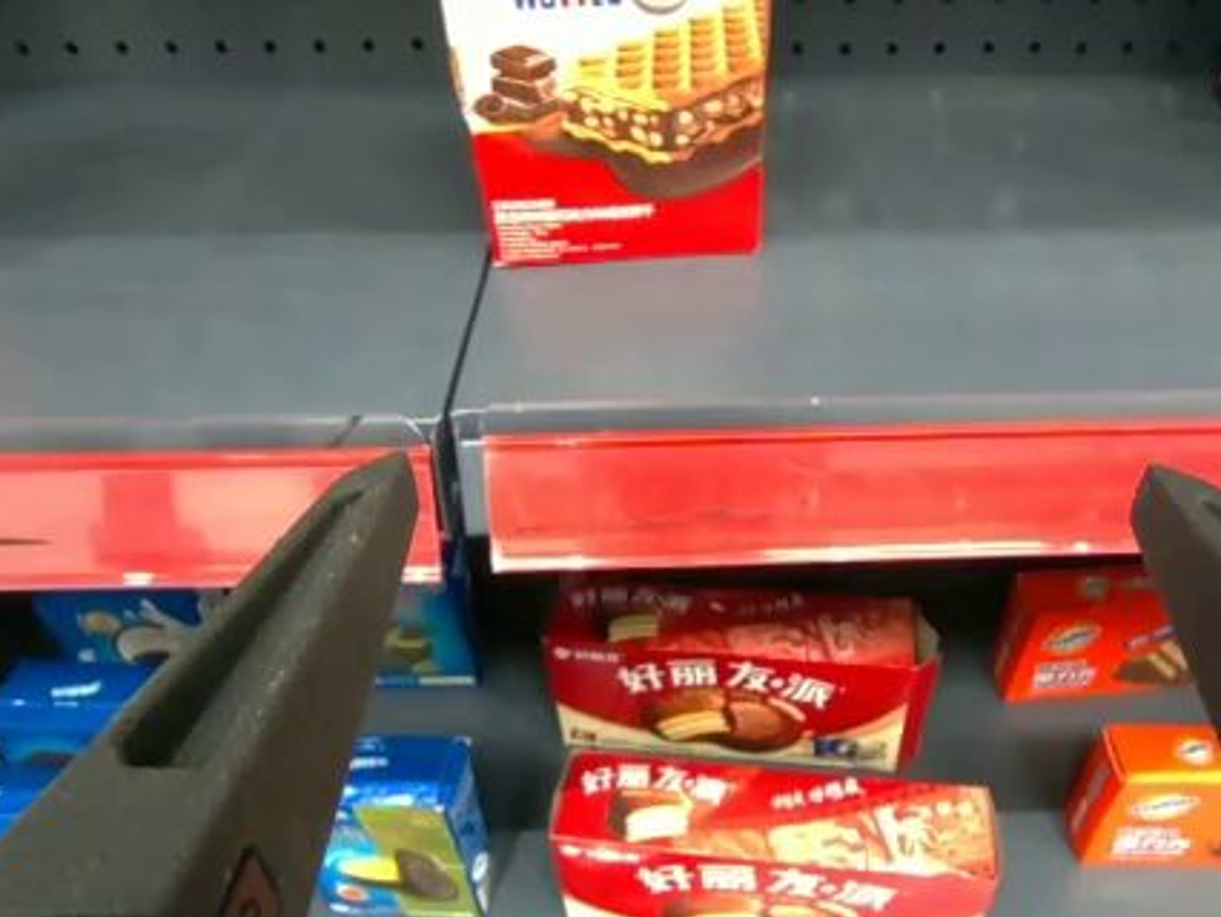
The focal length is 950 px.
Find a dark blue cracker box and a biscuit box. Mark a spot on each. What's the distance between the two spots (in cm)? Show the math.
Dark blue cracker box: at (411, 843), depth ~ 48.8 cm
Biscuit box: at (812, 863), depth ~ 46.2 cm
Difference across the image ~ 20.6 cm
Depth difference = 48.8 - 46.2 = 2.6 cm
Distance = sqrt(difference across the image**2 + depth difference**2) = sqrt(20.6**2 + 2.6**2) = 20.8 cm
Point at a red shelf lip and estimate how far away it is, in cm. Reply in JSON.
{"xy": [84, 517], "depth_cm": 25.4}
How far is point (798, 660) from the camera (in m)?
0.551
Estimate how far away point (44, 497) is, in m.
0.251
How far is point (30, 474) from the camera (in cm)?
24.9
